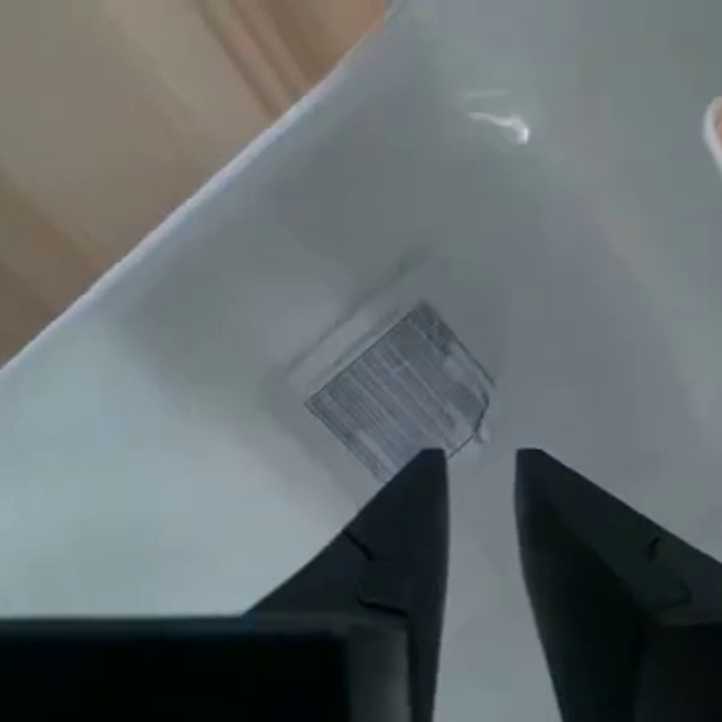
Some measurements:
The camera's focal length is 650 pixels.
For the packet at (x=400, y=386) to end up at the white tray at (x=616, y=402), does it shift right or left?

Right.

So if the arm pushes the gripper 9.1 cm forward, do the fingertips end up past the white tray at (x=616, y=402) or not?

Yes.

